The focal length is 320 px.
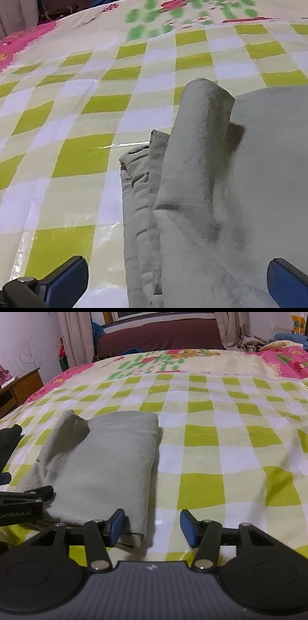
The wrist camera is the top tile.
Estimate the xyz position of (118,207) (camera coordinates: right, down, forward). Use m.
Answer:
(-0.027, 0.040, 0.238)

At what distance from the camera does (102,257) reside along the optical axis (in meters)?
0.21

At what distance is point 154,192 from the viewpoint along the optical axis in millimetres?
217

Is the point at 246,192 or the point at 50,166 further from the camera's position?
the point at 50,166

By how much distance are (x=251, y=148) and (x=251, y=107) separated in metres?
0.05

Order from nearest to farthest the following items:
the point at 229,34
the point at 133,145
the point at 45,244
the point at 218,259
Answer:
the point at 218,259
the point at 45,244
the point at 133,145
the point at 229,34

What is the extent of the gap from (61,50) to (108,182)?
53.0 cm

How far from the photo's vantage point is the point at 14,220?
0.852ft

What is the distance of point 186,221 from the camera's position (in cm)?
16.7

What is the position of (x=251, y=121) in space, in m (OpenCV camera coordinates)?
(0.076, -0.026, 0.240)

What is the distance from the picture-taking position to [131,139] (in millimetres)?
306

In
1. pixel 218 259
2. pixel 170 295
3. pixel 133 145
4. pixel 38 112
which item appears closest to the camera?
pixel 170 295

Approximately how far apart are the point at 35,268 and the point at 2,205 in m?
0.10

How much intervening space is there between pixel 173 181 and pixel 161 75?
0.947 feet

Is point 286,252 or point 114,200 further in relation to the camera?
point 114,200

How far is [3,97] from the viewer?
0.49 m

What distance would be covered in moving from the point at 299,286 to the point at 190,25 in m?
0.60

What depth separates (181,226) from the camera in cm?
16.4

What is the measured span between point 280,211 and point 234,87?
219 millimetres

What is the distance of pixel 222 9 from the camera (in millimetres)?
663

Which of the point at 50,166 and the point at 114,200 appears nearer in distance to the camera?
the point at 114,200

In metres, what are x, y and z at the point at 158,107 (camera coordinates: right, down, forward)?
(0.005, -0.052, 0.356)

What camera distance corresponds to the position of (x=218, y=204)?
0.18m
